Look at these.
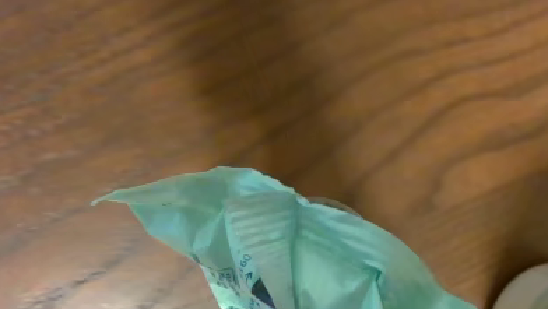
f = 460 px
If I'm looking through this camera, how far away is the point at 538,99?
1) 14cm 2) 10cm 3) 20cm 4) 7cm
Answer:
3)
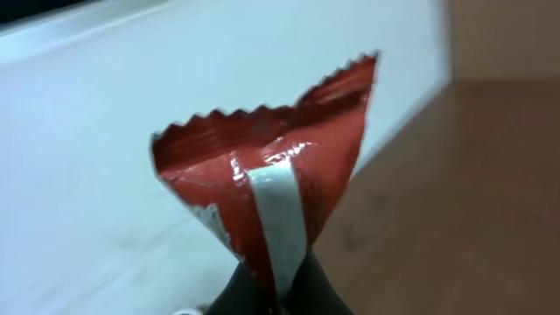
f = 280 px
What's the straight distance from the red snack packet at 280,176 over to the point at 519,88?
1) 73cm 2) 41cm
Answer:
1)
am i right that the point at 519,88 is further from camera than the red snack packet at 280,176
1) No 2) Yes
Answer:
2)
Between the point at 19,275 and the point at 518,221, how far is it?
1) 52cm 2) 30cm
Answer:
1)
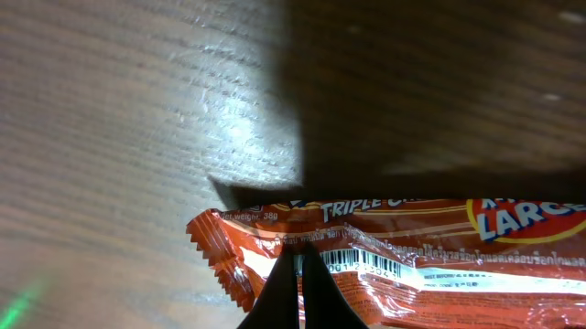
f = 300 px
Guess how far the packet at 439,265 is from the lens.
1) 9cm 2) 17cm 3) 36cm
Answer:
1)
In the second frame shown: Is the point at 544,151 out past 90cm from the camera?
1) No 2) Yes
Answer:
1)
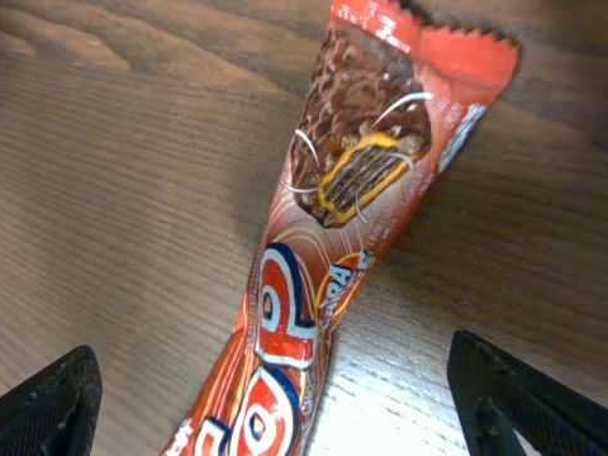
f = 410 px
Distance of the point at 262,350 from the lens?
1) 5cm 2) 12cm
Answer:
2)
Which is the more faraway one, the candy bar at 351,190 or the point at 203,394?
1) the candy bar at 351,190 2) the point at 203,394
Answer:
2)
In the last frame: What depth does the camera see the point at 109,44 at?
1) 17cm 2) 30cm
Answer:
1)
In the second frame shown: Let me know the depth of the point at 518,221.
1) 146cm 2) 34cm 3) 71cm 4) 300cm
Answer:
2)
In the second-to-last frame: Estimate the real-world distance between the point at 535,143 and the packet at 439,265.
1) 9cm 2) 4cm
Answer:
2)
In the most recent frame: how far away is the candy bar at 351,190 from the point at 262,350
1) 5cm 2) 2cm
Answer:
1)
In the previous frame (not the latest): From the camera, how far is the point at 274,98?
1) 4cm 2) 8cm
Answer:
2)
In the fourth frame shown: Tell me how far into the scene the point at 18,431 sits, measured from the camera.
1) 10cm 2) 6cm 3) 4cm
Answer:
2)
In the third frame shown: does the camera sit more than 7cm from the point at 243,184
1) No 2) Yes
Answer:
2)
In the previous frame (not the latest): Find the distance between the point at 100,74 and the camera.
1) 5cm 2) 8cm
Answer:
2)
